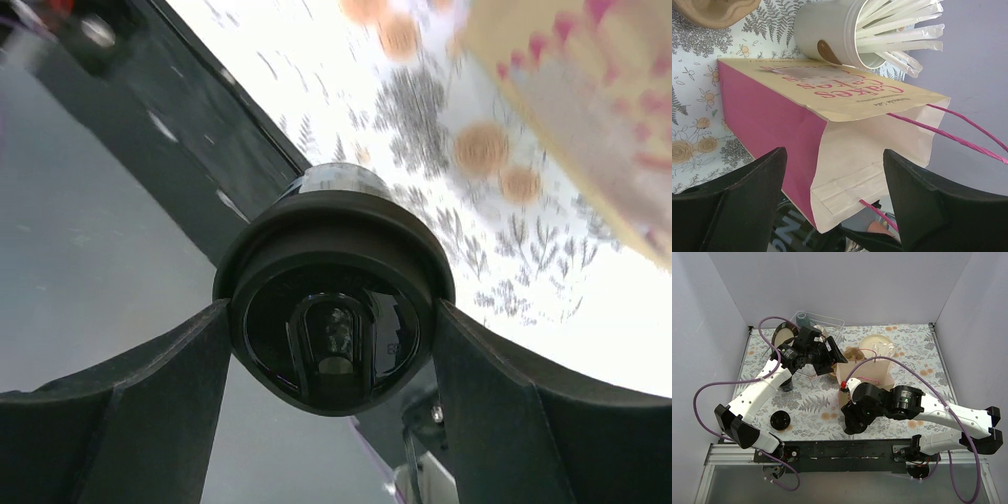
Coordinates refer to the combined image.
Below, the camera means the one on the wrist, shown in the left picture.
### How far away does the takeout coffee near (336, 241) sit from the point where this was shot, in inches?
Seen from the camera, the takeout coffee near (336, 241) lies at a depth of 5.0 in.

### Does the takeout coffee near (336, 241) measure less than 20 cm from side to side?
Yes.

